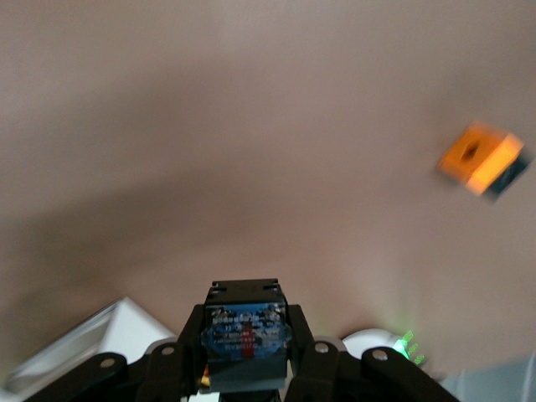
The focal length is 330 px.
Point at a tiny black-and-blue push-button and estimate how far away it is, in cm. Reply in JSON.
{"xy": [507, 174], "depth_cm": 45.4}
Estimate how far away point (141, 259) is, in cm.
54.0
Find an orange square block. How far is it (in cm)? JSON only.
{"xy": [483, 160], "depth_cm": 44.7}
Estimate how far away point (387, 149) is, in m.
0.496
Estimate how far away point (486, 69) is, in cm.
45.6
